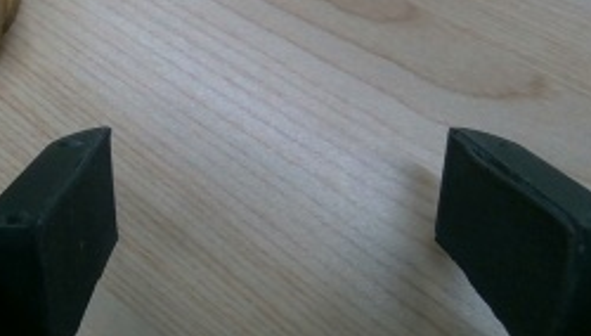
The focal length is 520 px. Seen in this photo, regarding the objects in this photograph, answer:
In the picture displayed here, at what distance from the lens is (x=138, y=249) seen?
0.375ft

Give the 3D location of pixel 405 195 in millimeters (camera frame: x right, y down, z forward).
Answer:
(24, 6, 118)

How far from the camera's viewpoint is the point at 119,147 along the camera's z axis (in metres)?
0.119

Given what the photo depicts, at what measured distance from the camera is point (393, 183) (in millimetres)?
118

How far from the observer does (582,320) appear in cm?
7.1

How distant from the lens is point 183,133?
0.120m

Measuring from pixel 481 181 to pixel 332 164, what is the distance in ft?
0.132

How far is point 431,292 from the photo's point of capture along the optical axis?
4.48 inches

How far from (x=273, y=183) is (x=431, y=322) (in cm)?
4.4

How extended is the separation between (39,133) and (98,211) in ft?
0.163

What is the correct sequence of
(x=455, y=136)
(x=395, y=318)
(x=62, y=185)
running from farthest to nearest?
(x=395, y=318) > (x=455, y=136) > (x=62, y=185)

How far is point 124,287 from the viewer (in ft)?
0.369

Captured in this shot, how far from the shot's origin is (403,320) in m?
0.112

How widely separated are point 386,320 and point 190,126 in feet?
0.199

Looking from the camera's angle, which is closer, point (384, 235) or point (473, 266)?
point (473, 266)

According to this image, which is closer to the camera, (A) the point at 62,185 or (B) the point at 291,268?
(A) the point at 62,185

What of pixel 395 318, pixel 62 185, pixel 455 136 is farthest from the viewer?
pixel 395 318

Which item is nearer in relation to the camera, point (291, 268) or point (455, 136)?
point (455, 136)

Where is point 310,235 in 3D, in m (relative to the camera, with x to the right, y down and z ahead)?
(0.003, 0.015, 0.116)

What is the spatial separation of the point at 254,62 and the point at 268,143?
0.068ft

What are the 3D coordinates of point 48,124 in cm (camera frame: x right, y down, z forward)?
(-6.1, -1.1, 12.0)

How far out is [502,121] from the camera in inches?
4.79
